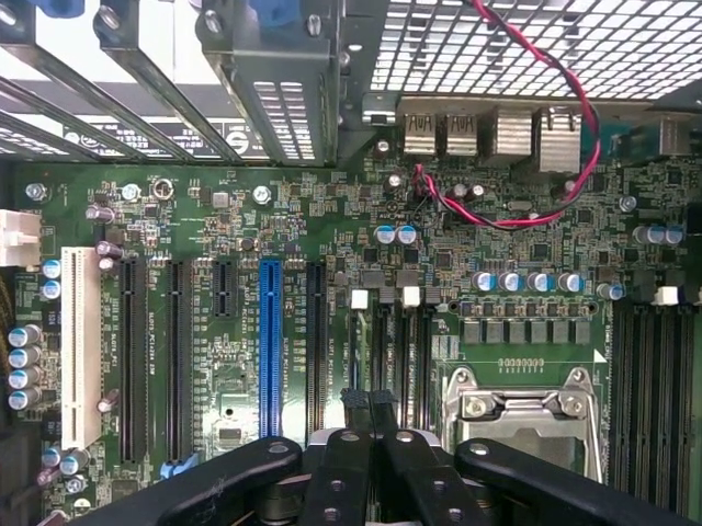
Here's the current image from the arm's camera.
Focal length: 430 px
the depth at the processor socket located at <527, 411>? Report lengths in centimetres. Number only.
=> 19.7
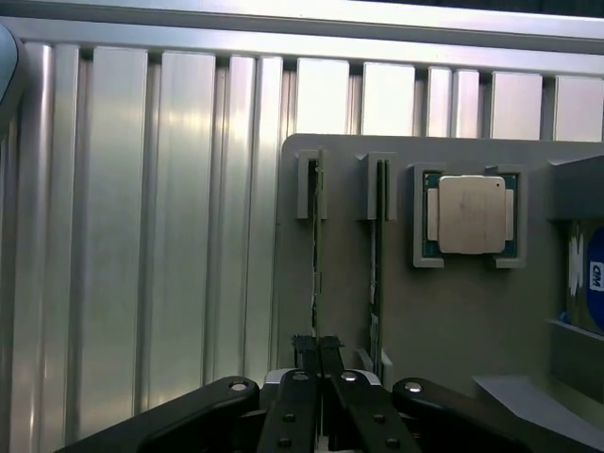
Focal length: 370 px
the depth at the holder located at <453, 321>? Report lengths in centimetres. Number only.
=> 21.6
